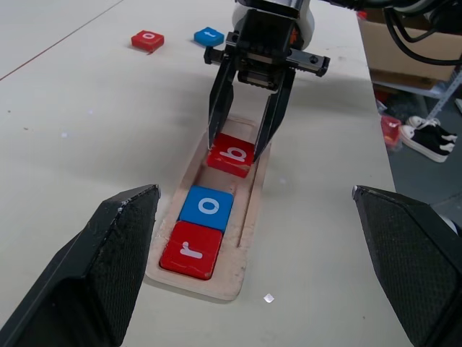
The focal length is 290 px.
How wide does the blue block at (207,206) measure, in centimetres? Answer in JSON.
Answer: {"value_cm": 2.9}
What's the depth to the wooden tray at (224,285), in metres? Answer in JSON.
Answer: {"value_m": 0.156}
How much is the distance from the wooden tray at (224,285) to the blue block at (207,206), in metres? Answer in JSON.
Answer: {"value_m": 0.052}
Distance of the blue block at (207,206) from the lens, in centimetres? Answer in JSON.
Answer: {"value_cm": 18.6}
